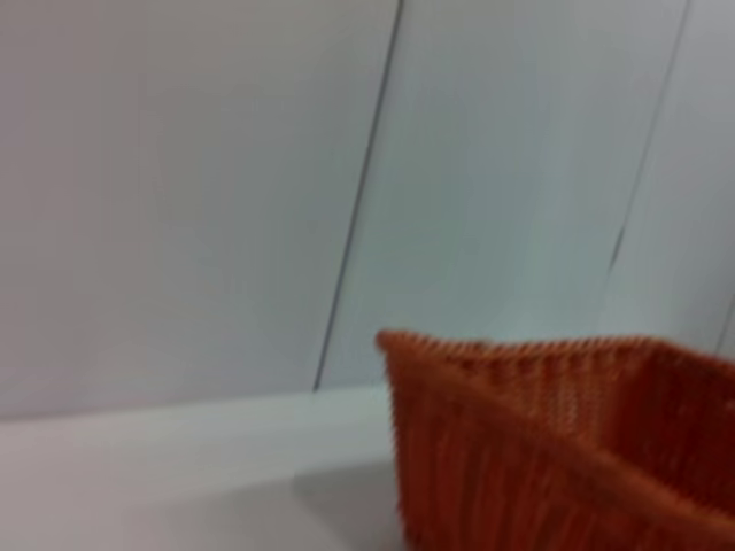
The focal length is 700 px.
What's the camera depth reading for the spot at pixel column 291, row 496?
Maybe 40.3 cm.
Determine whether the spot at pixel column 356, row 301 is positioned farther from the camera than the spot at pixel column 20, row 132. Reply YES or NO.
YES
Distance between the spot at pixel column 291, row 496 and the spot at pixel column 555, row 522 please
My estimate is 17.1 cm.
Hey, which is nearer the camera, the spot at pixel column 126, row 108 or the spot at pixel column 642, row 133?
The spot at pixel column 126, row 108, it seems.
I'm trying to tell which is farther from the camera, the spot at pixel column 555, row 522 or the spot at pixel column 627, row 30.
The spot at pixel column 627, row 30 is the more distant one.
